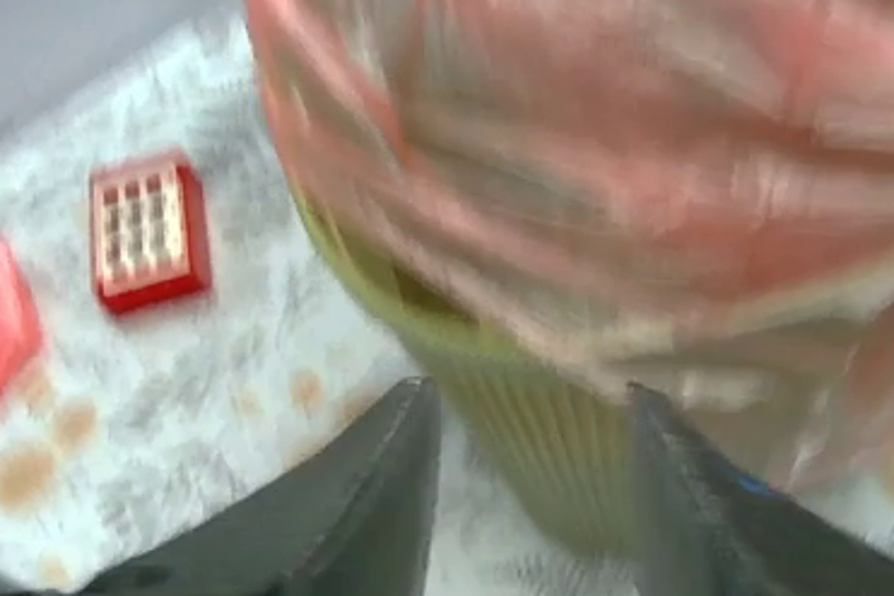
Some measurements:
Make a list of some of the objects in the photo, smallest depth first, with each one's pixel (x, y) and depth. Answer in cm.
green trash bin: [562, 447], 30.4 cm
red box: [148, 218], 58.9 cm

